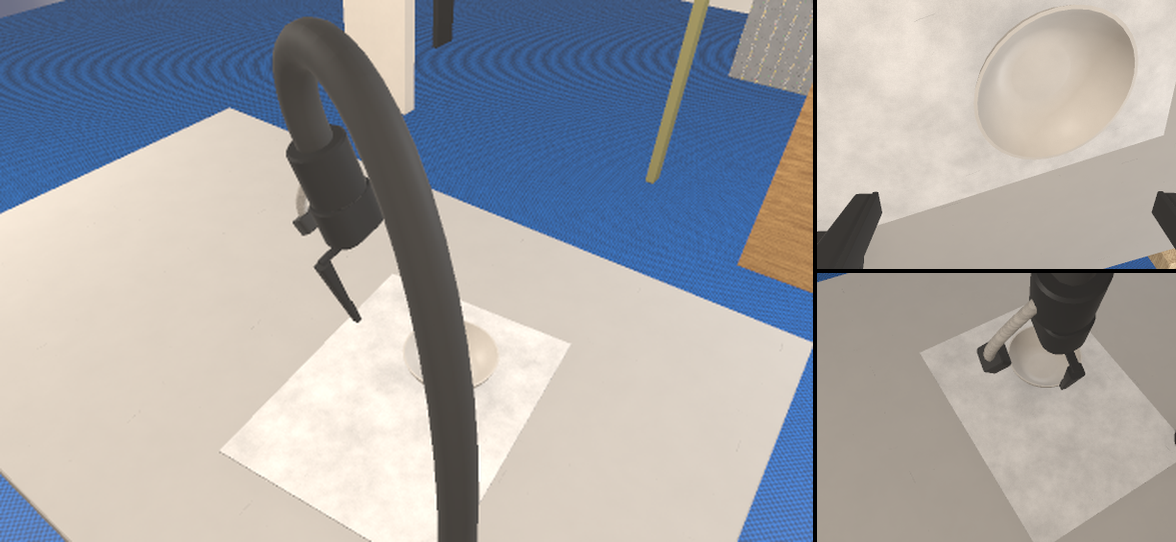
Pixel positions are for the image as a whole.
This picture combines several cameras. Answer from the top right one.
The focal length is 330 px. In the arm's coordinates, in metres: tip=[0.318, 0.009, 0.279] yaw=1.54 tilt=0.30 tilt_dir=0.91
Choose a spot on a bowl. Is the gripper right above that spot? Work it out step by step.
Bowl: pixel (1055, 82)
Where the gripper would land: (943, 24)
Offset right in the image ≈ 0.101 m
Offset up in the image ≈ -0.063 m
Image right, in the arm's axes = (cos(yaw), sin(yaw)) = (cos(1.54), sin(1.54)) = (0.031, 1.000)
Image up, in the arm's axes = (-sin(yaw), cos(yaw)) = (-1.000, 0.031)
Move = offset right * image right + offset up * image up = 0.101 * (0.031, 1.000) + (-0.063) * (-1.000, 0.031) = (0.066, 0.099) m
Goal = tip + move = (0.318, 0.009) + (0.066, 0.099) = (0.384, 0.108) m
Distance to move = sqrt(0.066^2 + 0.099^2) = 0.119 m
Lined up (within 0.02 m)? 0.119 >= 0.02, so no
